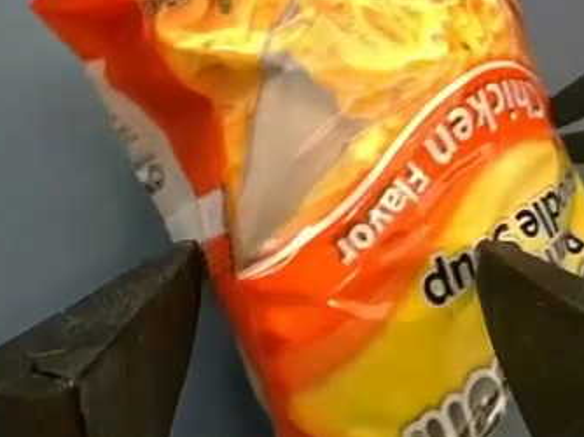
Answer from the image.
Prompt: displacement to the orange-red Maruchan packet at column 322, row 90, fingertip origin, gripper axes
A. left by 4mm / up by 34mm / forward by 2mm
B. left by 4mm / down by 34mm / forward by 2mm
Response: A

